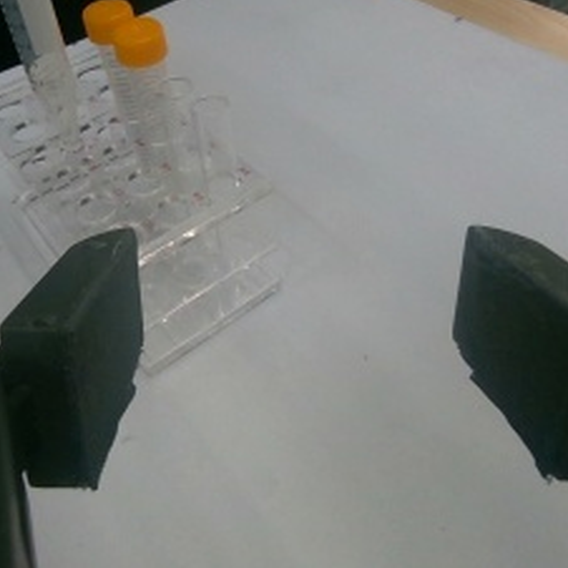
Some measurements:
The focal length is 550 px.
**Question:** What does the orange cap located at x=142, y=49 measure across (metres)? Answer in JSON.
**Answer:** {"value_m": 0.020}

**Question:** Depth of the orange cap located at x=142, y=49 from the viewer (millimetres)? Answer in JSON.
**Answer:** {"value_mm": 212}

